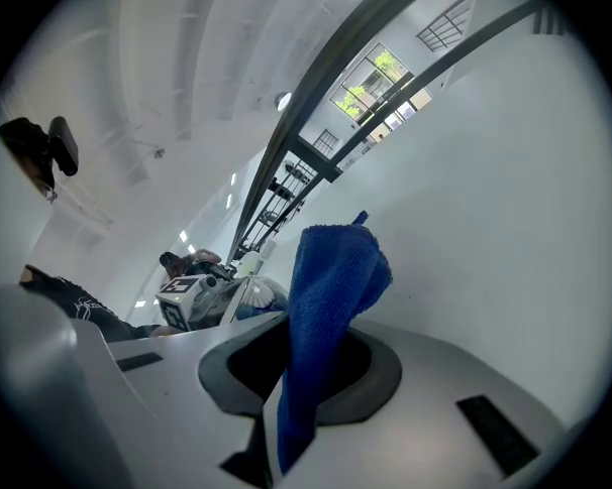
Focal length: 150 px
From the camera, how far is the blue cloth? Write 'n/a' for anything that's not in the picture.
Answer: 7 centimeters
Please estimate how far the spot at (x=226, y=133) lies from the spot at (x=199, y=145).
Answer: 90 centimeters
